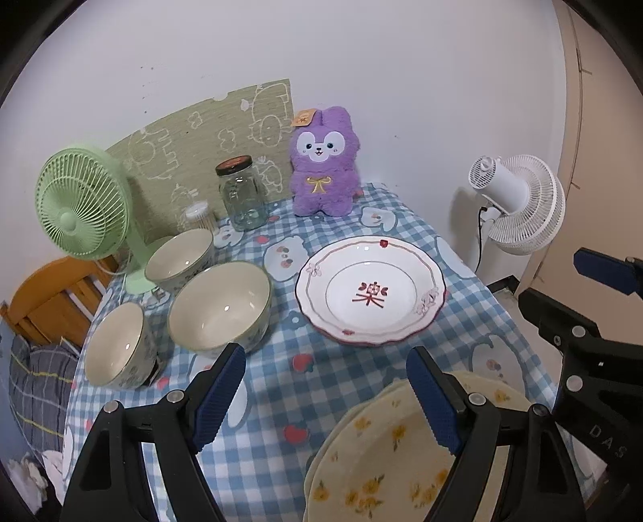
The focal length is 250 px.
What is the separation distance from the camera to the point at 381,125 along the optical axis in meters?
0.476

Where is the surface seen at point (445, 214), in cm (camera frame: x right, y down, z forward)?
(38.1, -20.9, 69.1)

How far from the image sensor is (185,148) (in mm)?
404

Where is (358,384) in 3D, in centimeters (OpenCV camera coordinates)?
(3.4, 10.3, 23.0)

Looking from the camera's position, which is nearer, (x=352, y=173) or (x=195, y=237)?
(x=195, y=237)

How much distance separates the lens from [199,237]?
0.369m

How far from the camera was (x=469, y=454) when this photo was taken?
4.5cm

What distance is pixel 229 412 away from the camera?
221mm

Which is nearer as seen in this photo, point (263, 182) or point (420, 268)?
point (420, 268)

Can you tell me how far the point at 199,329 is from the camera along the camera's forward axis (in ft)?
0.869

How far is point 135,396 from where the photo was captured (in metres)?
0.232

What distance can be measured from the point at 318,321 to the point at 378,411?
4.53 inches

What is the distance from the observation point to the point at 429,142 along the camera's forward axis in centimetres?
52.2

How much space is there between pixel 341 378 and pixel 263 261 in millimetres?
235

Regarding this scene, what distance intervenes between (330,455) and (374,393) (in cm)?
8.4

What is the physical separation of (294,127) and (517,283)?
4.376 feet

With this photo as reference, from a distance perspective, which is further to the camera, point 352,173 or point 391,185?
point 391,185
